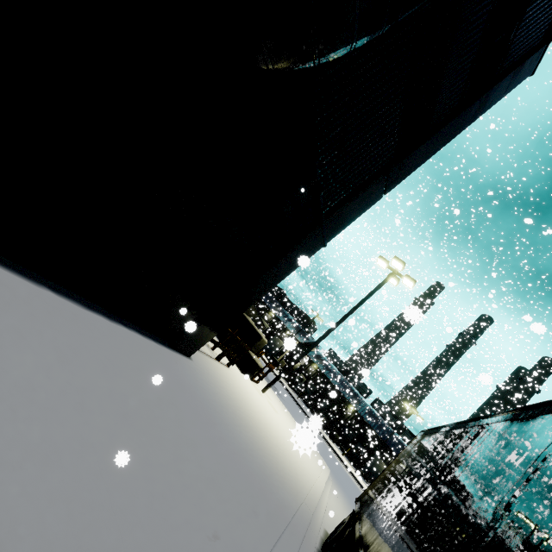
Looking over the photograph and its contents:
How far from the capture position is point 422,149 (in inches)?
321

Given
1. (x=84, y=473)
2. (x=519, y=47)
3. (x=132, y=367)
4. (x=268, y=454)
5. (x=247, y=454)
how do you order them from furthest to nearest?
1. (x=519, y=47)
2. (x=268, y=454)
3. (x=247, y=454)
4. (x=132, y=367)
5. (x=84, y=473)

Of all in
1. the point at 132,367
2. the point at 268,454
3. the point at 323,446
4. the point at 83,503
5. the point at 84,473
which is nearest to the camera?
the point at 83,503

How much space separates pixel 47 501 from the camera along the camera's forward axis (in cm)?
191

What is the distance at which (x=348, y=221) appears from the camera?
809cm

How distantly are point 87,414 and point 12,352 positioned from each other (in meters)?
0.91

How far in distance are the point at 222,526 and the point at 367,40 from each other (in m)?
5.69

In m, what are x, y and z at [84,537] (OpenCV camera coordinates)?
(-1.36, 1.86, 1.96)

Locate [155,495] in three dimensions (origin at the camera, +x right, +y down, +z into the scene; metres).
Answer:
(-1.23, 2.24, 2.82)

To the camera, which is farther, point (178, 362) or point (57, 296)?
point (178, 362)

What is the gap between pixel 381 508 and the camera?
5008 millimetres

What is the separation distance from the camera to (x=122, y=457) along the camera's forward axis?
2141 millimetres

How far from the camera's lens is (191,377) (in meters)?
6.32

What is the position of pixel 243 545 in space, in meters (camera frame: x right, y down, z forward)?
(-0.41, 3.43, 3.51)

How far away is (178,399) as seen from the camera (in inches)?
193

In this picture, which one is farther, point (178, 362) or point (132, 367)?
point (178, 362)

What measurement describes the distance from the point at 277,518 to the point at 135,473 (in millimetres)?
3509

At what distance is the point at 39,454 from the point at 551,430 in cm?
424

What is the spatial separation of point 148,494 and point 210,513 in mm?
1071

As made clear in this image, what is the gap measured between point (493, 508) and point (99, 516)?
3.12 metres

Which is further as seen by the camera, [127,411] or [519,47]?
[519,47]

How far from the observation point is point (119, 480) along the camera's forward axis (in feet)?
8.42

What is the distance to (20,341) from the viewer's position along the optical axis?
2.71 metres
